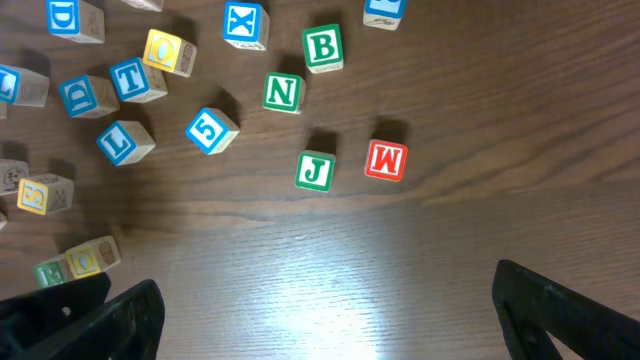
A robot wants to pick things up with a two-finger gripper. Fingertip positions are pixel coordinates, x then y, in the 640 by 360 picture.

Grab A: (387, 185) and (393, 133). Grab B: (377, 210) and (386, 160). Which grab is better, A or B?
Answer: A

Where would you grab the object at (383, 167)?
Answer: [[354, 152], [412, 164]]

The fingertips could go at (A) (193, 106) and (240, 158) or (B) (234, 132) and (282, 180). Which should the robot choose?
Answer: A

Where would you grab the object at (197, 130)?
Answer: [[193, 108], [242, 154]]

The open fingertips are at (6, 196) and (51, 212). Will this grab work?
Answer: No

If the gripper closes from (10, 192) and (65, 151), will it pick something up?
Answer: No

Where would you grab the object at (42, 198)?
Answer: [[56, 215], [57, 169]]

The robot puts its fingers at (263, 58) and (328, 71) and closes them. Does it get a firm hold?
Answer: No

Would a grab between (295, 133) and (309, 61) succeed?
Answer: No

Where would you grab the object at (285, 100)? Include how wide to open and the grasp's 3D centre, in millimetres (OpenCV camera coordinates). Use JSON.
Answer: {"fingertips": [[259, 90], [316, 100]], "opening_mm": 53, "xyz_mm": [-26, -74, 290]}

